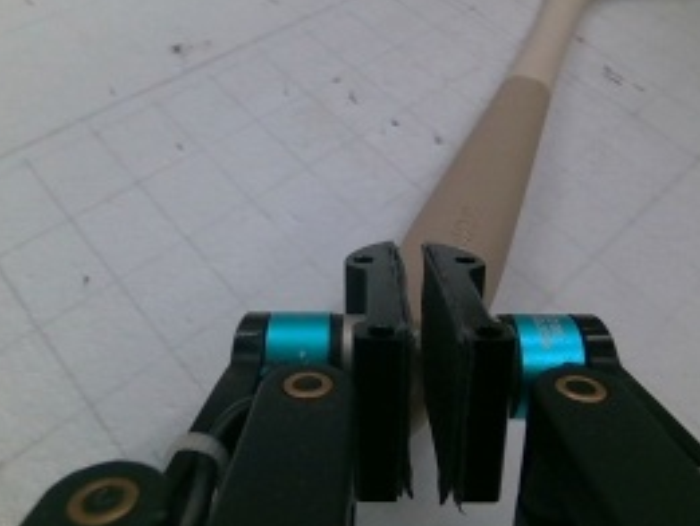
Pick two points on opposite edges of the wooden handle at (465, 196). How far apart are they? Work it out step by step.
Real span ≈ 2.3 cm
Edge pixels: (435, 188), (518, 212)
Span in the image = sqrt((518 - 435)^2 + (212 - 188)^2) = 86 px
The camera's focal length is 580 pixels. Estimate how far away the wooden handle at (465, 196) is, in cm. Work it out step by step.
Depth = focal length * real span / span in the image = 580 * 2.3 / 86 = 15.5 cm
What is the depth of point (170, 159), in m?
0.162
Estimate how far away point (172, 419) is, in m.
0.122
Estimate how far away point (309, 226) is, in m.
0.153
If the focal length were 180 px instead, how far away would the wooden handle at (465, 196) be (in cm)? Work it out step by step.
Depth = focal length * real span / span in the image = 180 * 2.3 / 86 = 4.8 cm
